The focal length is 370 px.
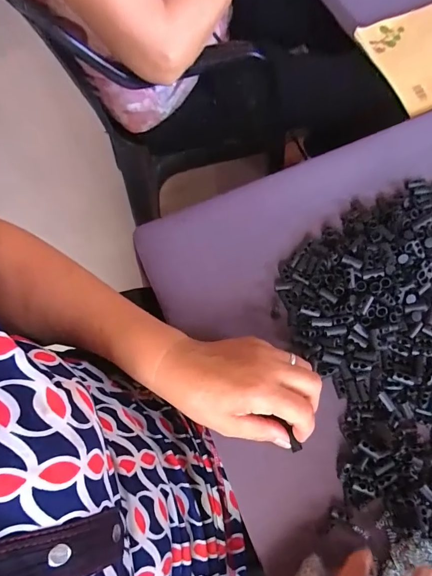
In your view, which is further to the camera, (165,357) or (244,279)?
(244,279)

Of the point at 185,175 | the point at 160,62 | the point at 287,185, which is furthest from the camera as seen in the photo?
the point at 185,175

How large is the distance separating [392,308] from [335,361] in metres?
0.070

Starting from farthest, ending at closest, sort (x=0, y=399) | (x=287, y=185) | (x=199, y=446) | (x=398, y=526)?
(x=287, y=185) > (x=199, y=446) > (x=398, y=526) > (x=0, y=399)

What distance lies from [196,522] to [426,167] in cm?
41.4

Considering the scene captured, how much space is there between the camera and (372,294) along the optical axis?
325mm

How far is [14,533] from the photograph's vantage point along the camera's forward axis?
0.163m

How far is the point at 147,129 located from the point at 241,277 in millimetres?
454

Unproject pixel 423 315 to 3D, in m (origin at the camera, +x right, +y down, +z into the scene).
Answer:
(0.190, 0.030, 0.326)

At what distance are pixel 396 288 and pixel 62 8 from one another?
0.539m

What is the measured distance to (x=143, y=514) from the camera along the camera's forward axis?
23.6 centimetres

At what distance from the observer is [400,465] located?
0.865 ft

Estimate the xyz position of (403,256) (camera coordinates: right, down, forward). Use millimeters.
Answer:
(173, -22, 339)

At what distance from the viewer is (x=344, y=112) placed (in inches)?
27.94

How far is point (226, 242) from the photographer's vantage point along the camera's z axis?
387 millimetres

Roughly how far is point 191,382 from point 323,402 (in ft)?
0.406

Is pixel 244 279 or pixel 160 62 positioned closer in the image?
pixel 244 279

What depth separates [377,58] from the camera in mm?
500

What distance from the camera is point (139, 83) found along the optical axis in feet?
1.814

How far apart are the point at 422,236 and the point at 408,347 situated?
10.3cm

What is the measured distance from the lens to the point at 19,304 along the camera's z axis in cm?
32.6

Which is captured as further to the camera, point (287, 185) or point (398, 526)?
point (287, 185)

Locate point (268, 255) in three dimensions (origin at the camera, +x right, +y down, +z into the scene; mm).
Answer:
(55, -24, 376)
